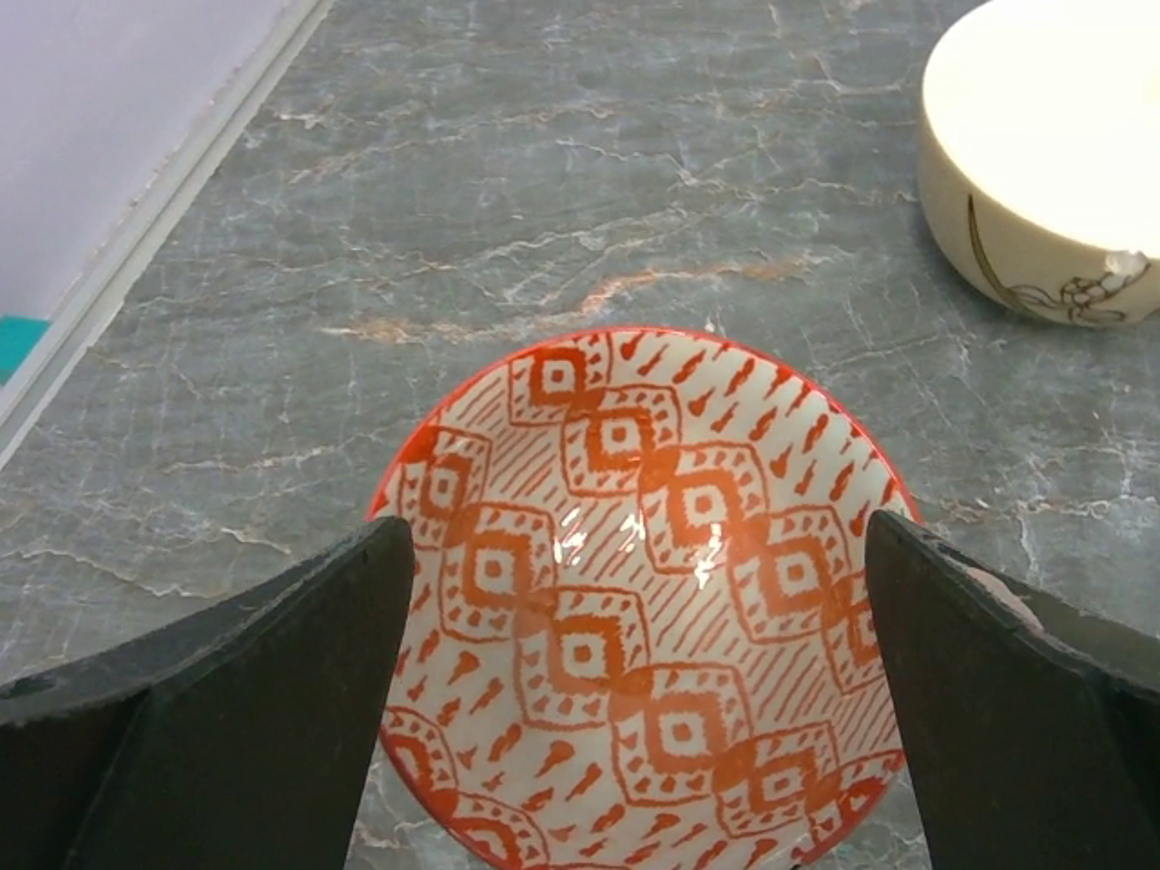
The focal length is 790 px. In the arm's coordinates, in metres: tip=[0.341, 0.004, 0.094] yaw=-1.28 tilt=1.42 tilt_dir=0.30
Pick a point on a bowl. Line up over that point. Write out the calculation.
Bowl: at (642, 720)
Spot straight below the gripper: (651, 624)
Gap right in the picture ≈ -0.002 m
Gap up in the picture ≈ -0.023 m
Picture right, in the arm's axes = (cos(yaw), sin(yaw)) = (cos(-1.28), sin(-1.28)) = (0.287, -0.958)
Picture up, in the arm's axes = (-sin(yaw), cos(yaw)) = (0.958, 0.287)
Move = gap right × picture right + gap up × picture up = -0.002 × (0.287, -0.958) + (-0.023) × (0.958, 0.287) = (-0.023, -0.005) m
Target = tip + move = (0.341, 0.004) + (-0.023, -0.005) = (0.318, -0.001) m
Distance to move = √((-0.023)² + (-0.005)²) = 0.024 m
Lined up before moving (within 0.02 m)? 0.024 ≥ 0.02, so no
